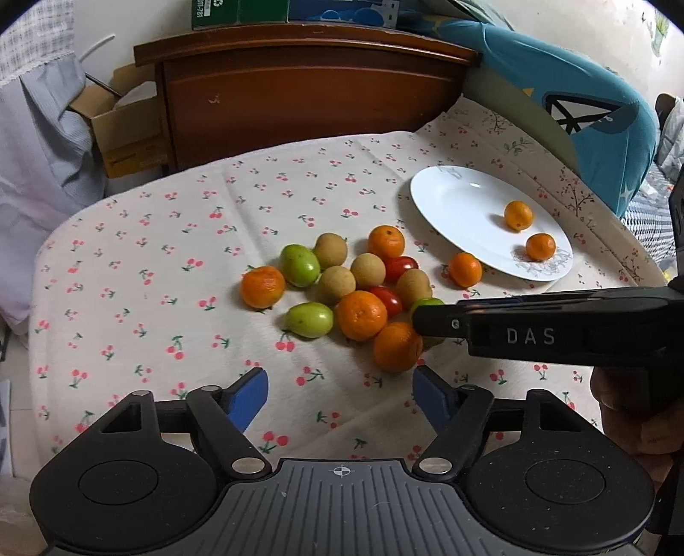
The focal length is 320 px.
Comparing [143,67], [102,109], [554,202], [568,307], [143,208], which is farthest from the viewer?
[143,67]

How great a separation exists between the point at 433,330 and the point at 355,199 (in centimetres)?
19.0

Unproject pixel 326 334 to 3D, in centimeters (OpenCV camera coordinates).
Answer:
(-1.1, 2.6, 21.1)

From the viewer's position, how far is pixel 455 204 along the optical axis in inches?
13.33

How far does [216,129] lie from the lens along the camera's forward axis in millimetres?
362

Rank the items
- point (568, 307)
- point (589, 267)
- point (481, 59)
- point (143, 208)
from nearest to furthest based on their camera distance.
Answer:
1. point (568, 307)
2. point (143, 208)
3. point (589, 267)
4. point (481, 59)

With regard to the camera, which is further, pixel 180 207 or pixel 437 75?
pixel 437 75

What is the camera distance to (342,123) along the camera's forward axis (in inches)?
16.74

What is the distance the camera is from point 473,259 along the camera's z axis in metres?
0.255

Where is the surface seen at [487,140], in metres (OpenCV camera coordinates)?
(0.212, -0.226, 0.395)

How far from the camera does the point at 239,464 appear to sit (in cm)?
6.0

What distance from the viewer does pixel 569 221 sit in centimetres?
33.2

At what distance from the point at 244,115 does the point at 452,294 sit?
34.2cm

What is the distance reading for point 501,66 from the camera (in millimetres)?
343

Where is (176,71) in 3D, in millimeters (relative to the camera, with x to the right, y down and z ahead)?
(-201, -271, 277)

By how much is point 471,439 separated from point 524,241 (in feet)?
1.033

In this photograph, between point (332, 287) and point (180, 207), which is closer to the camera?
point (332, 287)

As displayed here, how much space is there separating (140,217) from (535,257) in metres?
0.403

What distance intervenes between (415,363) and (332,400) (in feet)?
0.208

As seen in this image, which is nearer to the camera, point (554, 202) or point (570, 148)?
point (570, 148)

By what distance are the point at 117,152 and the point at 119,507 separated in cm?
58.7

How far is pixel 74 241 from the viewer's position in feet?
0.788

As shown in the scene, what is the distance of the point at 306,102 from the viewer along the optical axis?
38.0 cm
